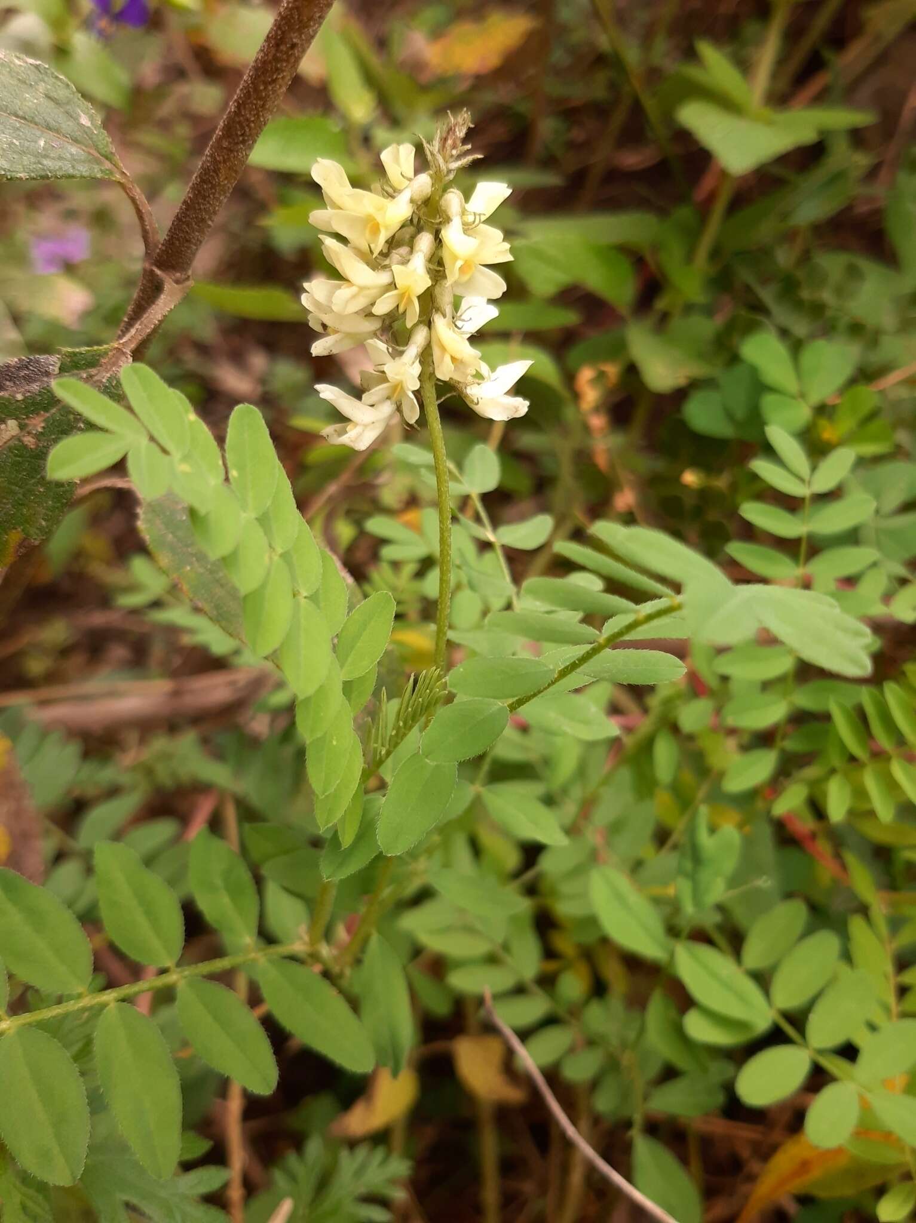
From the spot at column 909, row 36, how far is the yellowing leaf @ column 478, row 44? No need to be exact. 128mm
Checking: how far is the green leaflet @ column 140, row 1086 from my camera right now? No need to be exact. 145mm
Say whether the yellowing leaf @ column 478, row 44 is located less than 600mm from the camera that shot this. yes
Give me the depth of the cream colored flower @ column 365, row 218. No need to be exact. 144mm
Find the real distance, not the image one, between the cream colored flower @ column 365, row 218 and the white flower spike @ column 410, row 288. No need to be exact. 11mm
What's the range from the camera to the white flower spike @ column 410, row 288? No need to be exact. 143mm
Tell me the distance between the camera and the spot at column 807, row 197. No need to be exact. 280mm
